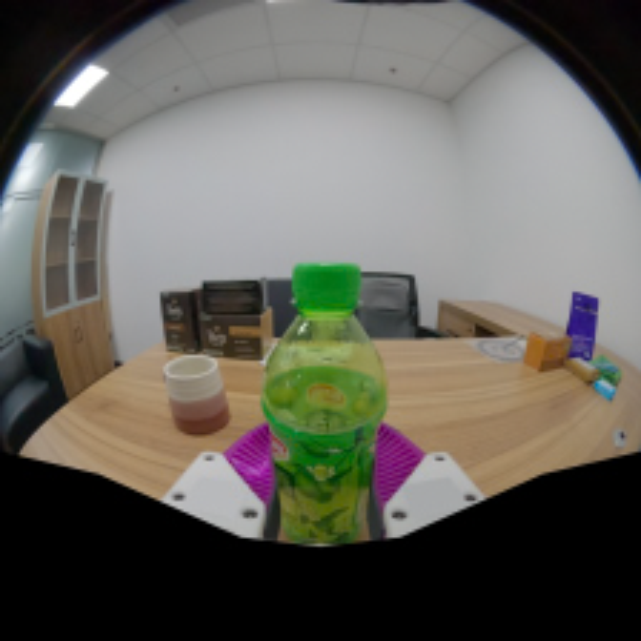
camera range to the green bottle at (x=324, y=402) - 8.5 cm
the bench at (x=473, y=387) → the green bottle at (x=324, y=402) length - 41.0 cm
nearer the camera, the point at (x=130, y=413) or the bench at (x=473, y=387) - The point at (x=130, y=413)
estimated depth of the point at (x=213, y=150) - 141.4 cm
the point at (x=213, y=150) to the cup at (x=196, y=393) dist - 190.3 cm
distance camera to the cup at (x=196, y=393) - 25.4 cm
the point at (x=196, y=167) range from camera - 144.1 cm
